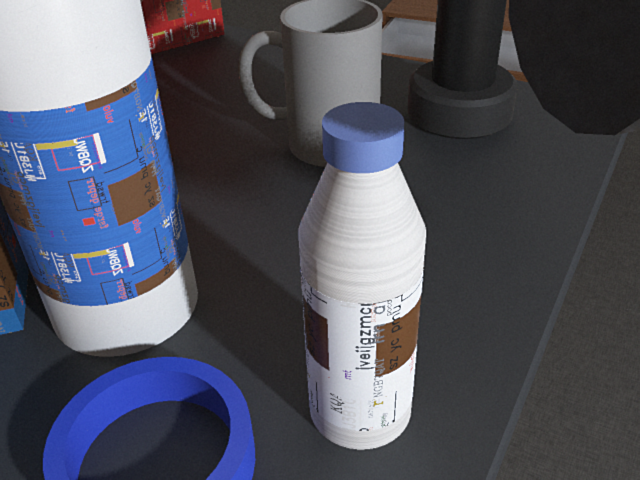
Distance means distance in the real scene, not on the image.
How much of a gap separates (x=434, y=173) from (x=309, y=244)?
272 mm

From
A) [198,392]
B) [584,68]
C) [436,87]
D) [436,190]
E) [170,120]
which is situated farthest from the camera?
[170,120]

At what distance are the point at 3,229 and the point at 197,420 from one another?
0.168 meters

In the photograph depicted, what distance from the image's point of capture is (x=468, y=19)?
0.509 m

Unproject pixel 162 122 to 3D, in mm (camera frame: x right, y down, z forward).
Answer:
(-80, -59, 343)

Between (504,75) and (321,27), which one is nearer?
(321,27)

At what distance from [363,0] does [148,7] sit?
270 mm

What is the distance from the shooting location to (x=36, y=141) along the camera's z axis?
0.971 feet

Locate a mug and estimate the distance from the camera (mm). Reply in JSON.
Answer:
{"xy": [319, 66], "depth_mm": 478}

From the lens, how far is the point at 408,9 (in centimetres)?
193.6

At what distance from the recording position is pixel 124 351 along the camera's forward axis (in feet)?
1.257

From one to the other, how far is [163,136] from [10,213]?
0.085 meters

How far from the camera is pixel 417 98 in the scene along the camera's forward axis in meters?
0.556

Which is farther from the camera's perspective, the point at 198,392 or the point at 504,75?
the point at 504,75

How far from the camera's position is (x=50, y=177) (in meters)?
0.308

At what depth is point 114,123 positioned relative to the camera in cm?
30.6

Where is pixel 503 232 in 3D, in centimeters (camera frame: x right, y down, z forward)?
(12.4, -0.5, 46.0)

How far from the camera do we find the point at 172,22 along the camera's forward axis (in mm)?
702
